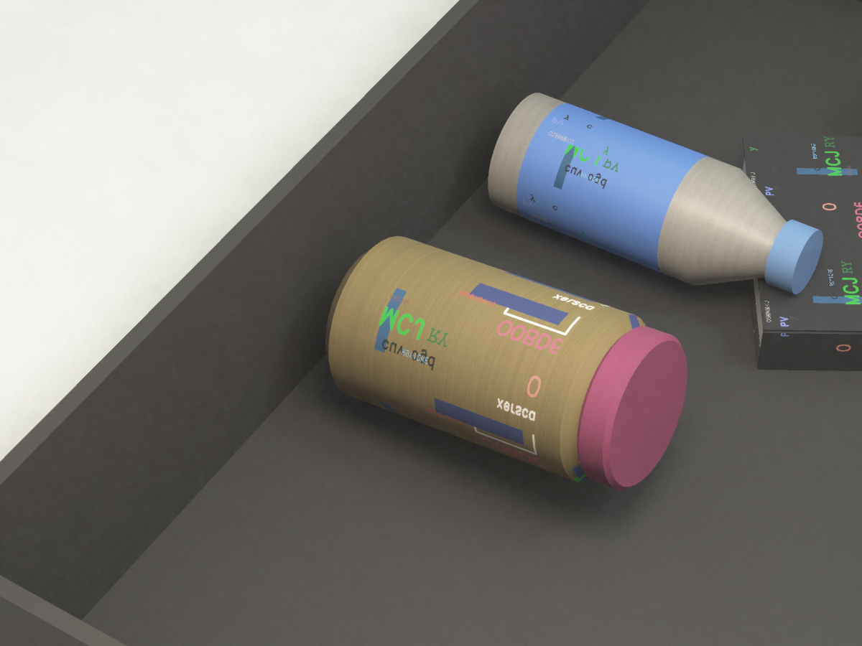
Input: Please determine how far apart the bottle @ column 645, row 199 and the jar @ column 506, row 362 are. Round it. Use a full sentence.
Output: The Euclidean distance from the bottle @ column 645, row 199 to the jar @ column 506, row 362 measures 14 cm.
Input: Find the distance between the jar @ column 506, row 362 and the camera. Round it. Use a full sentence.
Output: The range from the camera to the jar @ column 506, row 362 is 105 cm.
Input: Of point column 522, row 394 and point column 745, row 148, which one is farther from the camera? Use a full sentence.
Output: Of point column 745, row 148 and point column 522, row 394, the one sitting further away is point column 745, row 148.
